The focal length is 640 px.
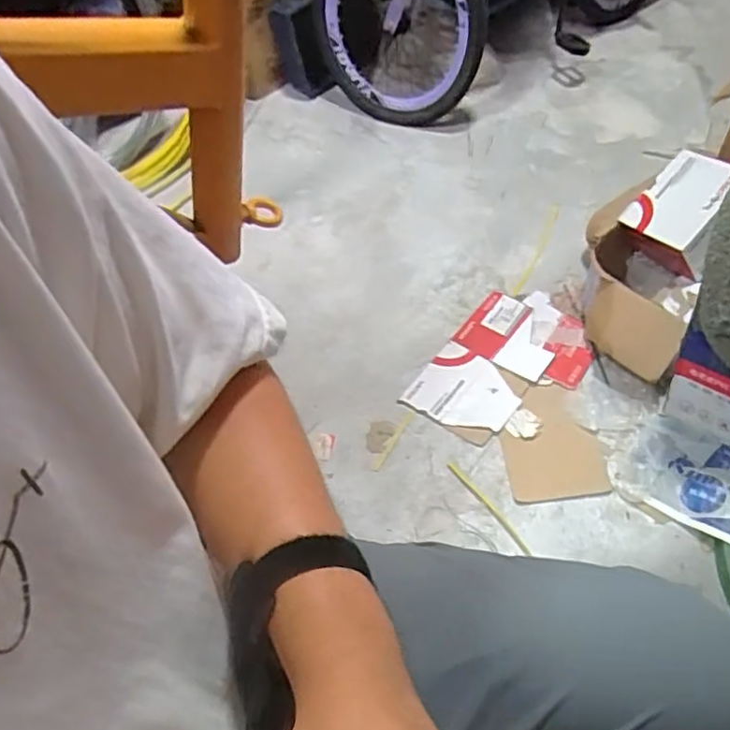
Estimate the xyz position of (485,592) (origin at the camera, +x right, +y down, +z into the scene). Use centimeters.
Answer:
(8.0, 15.0, 39.5)

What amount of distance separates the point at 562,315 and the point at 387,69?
2.759ft

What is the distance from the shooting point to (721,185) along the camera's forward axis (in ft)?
3.683

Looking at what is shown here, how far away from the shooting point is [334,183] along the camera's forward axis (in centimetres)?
166.4

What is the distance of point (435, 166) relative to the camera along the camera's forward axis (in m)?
1.655

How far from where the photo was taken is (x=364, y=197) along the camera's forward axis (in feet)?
5.347

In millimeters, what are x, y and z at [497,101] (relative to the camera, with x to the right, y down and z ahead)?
(366, -658, 1785)

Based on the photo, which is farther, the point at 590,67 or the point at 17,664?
the point at 590,67

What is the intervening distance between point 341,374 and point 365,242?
0.376 metres

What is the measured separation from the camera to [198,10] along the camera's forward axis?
0.720 meters

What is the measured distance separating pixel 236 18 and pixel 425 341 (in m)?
0.735

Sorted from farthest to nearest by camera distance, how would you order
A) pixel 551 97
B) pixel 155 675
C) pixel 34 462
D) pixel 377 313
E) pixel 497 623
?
pixel 551 97 > pixel 377 313 > pixel 497 623 > pixel 155 675 > pixel 34 462

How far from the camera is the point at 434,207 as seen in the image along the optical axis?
158.8cm

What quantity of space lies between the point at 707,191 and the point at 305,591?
3.761 ft

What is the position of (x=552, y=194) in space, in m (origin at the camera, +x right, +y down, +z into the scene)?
(0.461, -0.389, 1.571)

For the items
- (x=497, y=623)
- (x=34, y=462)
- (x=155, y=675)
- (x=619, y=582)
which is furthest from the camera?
(x=619, y=582)

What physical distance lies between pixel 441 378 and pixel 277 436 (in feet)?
3.096

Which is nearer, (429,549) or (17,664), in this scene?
(17,664)

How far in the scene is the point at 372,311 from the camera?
141.8cm

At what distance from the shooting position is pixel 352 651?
275mm

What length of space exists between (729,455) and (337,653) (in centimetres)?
103.0

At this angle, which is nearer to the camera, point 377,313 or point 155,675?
point 155,675

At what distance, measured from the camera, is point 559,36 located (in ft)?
5.777
